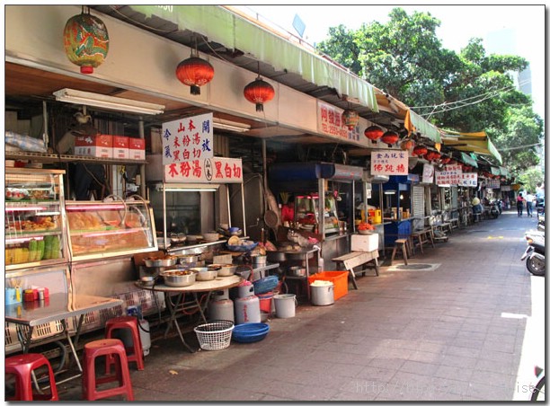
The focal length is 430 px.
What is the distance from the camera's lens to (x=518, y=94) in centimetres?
2231

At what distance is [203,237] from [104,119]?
249 centimetres

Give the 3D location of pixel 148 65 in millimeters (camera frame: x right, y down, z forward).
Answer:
(-1350, -1475, 4559)

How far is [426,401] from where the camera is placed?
149 inches

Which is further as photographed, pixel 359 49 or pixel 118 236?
pixel 359 49

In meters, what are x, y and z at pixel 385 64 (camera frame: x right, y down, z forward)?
(5.33, -6.72, 20.62)

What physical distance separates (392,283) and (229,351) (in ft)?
16.6

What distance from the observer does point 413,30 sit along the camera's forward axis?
66.7 feet

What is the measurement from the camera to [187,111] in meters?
5.85

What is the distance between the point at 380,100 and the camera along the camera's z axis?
788cm

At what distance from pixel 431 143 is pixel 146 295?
35.1ft

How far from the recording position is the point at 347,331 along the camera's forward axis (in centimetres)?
593

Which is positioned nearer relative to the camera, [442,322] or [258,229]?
[442,322]

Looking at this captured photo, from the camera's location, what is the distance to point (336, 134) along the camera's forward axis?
27.3 ft

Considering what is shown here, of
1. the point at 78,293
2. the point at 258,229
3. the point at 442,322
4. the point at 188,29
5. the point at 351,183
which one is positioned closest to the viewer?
the point at 188,29

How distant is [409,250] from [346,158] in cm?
427

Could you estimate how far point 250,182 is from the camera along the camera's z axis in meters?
8.88

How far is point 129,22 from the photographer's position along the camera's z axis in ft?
14.3

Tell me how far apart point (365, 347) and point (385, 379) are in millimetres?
992

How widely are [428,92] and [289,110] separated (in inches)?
610

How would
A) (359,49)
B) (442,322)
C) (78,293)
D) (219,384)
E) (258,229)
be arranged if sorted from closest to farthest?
(219,384)
(78,293)
(442,322)
(258,229)
(359,49)

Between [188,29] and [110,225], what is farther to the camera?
[110,225]

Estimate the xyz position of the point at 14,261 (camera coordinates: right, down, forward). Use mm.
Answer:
(-2737, 619, 4484)
